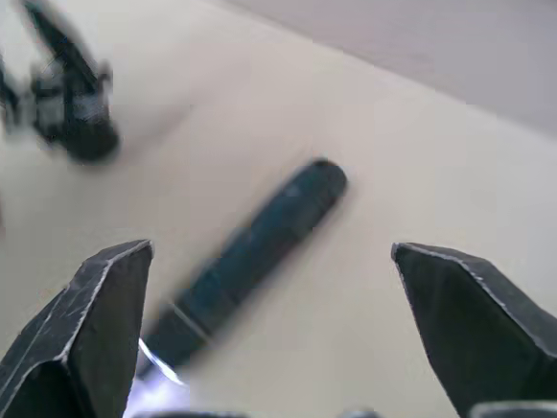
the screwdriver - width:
3.1 cm
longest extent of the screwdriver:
16.3 cm
